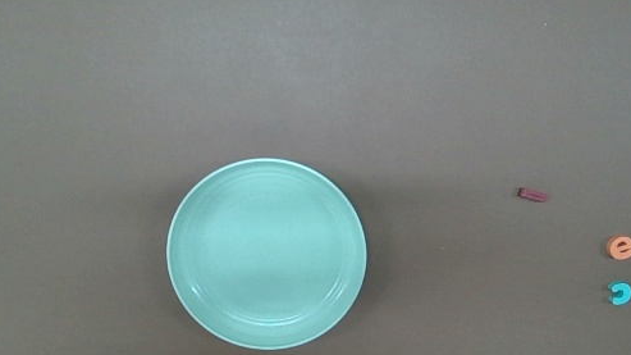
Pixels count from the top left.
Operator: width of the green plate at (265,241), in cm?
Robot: 19.5 cm
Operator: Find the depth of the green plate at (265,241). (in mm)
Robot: 505 mm
